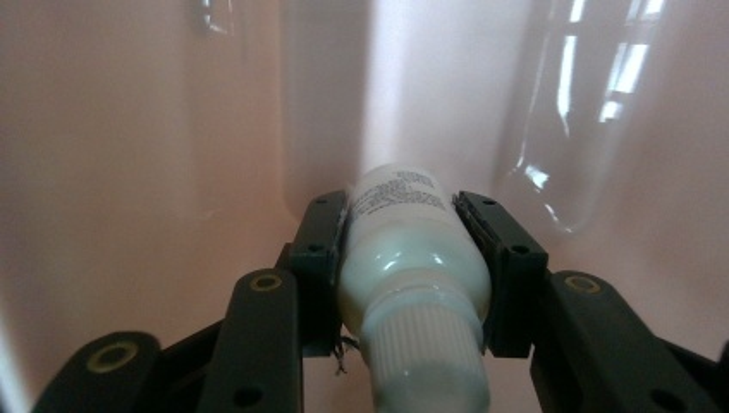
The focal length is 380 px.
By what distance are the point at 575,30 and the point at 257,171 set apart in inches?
5.50

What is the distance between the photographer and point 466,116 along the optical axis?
0.155m

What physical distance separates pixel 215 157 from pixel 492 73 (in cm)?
12.2

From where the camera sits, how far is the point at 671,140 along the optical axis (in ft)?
0.491

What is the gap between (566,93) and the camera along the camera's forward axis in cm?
14.9

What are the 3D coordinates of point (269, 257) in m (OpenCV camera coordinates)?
(-0.047, 0.025, 0.185)

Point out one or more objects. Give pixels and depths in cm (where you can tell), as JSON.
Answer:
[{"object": "small white bottle", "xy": [410, 258], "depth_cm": 7.0}, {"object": "pink box wall", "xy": [129, 129]}]

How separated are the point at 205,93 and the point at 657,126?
18.5 centimetres

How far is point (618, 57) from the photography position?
0.466 feet

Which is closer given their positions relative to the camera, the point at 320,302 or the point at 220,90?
the point at 320,302

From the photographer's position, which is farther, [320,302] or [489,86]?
[489,86]

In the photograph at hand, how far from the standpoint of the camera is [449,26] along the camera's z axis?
141 millimetres

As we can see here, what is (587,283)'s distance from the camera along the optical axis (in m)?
0.069

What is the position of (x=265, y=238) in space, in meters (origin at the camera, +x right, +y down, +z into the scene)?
(-0.048, 0.016, 0.181)

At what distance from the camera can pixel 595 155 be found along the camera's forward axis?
158 millimetres

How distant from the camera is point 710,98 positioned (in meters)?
0.142

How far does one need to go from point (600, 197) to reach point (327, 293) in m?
0.145
